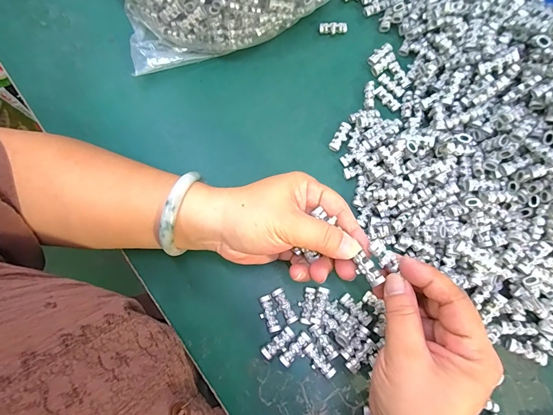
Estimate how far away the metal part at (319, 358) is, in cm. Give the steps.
Edge pixels: (307, 346), (331, 377)
True size ≈ 3.2 cm
Size in pixels = √((331 - 307)² + (377 - 346)²) = 39 px
Focal length ≈ 330 px
Distance = focal length × true size / size in pixels = 330 × 3.2 / 39 = 27.1 cm
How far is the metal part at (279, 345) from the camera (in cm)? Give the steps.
Edge pixels: (264, 356), (293, 331)
True size ≈ 3.2 cm
Size in pixels = √((293 - 264)² + (356 - 331)²) = 38 px
Distance = focal length × true size / size in pixels = 330 × 3.2 / 38 = 27.8 cm
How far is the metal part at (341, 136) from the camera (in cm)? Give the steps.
Edge pixels: (349, 123), (332, 150)
True size ≈ 3.2 cm
Size in pixels = √((349 - 332)² + (150 - 123)²) = 32 px
Distance = focal length × true size / size in pixels = 330 × 3.2 / 32 = 33.0 cm
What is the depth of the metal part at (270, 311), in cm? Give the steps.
Edge pixels: (263, 296), (275, 333)
True size ≈ 3.3 cm
Size in pixels = √((275 - 263)² + (333 - 296)²) = 39 px
Distance = focal length × true size / size in pixels = 330 × 3.3 / 39 = 27.9 cm
